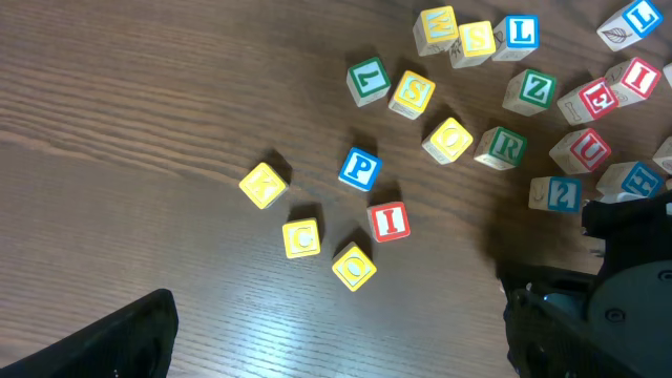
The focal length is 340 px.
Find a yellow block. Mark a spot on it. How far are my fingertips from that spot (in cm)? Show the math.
Where the fingertips would meet: at (334, 310), depth ≈ 9.5 cm
Yellow block: at (299, 231), depth ≈ 29.6 cm
Ahead = object depth − fingertip depth = 29.6 − 9.5 = 20.1 cm
Right of the fingertips ≈ -3.2 cm
Down from the fingertips ≈ 0.3 cm
Straight-line distance = √(ahead² + right² + down²) = √(20.1² + (-3.2)² + 0.3²) = 20.4 cm
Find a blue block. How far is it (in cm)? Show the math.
Pixel: (362, 166)
Opposite edges: (353, 186), (368, 154)
Size in the image = √((368 − 353)² + (186 − 154)²) = 35 px
Actual size ≈ 3.1 cm
Distance from the camera = focal length × actual size ÷ size in the image = 340 × 3.1 ÷ 35 = 30.1 cm
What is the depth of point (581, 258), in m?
0.33
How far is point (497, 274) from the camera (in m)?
0.33
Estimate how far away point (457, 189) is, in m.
0.33
